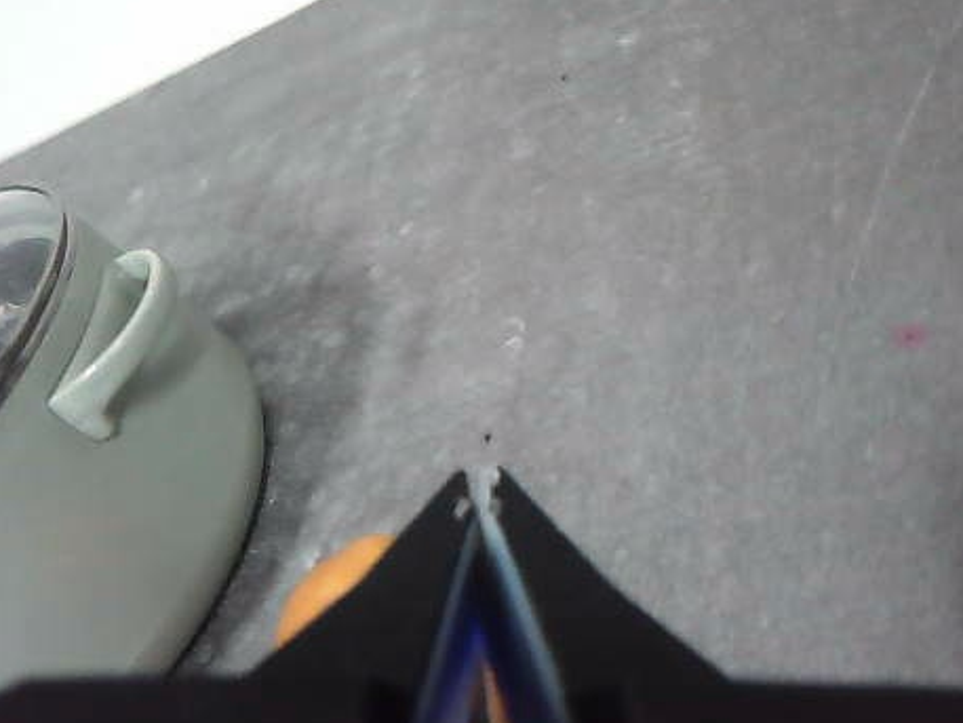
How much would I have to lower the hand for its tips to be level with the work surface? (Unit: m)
0.167 m.
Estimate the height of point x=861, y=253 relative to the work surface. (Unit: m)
0.000 m.
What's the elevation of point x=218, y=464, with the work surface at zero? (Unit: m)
0.046 m.
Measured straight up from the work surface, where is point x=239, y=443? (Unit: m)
0.037 m.
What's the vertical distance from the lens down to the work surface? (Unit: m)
0.265 m.
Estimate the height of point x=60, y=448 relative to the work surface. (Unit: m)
0.108 m.
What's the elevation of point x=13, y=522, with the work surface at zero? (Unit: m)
0.107 m.
